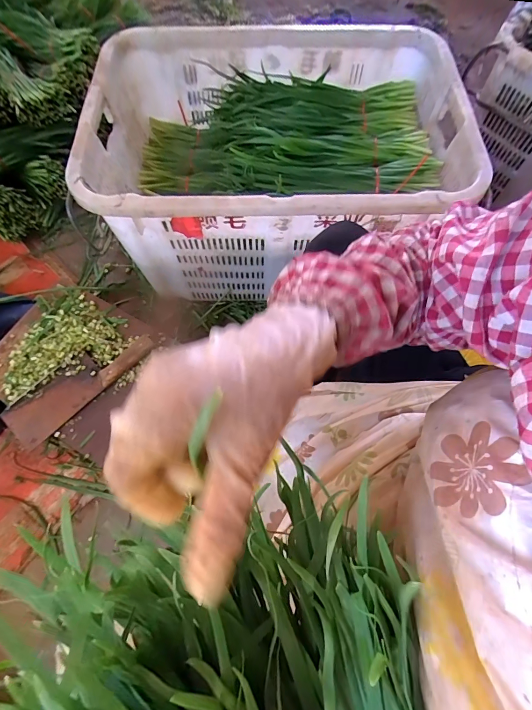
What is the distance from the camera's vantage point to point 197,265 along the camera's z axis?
690 millimetres

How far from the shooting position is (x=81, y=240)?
0.93 m

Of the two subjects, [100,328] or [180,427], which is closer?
[180,427]

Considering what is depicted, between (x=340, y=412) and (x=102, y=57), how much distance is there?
0.77m

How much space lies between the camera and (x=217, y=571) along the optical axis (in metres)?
0.14

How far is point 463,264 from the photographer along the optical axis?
0.707 ft

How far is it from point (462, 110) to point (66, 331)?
34.60 inches

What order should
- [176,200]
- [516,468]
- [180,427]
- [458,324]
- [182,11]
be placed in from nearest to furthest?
[180,427]
[516,468]
[458,324]
[176,200]
[182,11]

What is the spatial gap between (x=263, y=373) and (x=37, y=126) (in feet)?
3.41

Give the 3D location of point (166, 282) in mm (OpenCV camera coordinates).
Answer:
(-224, -164, 763)

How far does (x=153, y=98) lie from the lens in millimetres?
771

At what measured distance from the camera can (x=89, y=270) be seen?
0.90 metres

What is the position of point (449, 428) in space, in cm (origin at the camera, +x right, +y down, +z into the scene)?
(12.9, 5.1, 23.7)

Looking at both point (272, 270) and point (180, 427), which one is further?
point (272, 270)

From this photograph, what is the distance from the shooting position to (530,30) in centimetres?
70.7

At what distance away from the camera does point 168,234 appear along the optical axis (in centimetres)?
60.0

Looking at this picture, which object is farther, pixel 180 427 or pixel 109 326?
pixel 109 326

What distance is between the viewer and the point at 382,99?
0.70 meters

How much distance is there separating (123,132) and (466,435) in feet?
2.66

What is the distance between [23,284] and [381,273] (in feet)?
3.17

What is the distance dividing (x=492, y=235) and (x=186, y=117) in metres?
0.83

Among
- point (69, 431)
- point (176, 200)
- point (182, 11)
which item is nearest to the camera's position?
point (176, 200)

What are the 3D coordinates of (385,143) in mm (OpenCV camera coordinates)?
(233, -411, 658)
